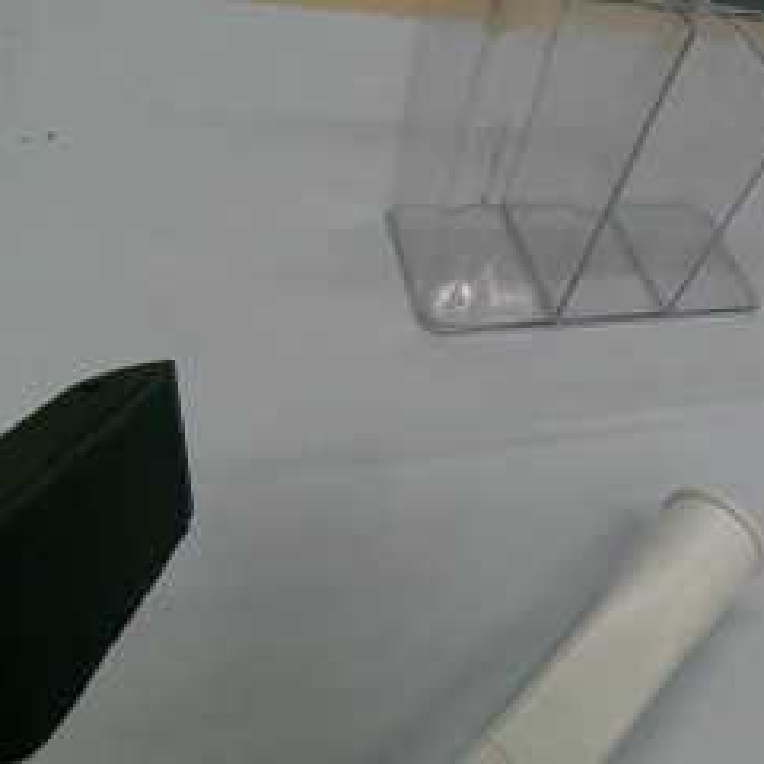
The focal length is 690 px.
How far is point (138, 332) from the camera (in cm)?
18.7
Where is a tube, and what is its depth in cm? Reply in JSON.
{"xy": [628, 638], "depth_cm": 14.8}
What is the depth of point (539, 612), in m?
0.163
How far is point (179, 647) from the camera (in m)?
0.142
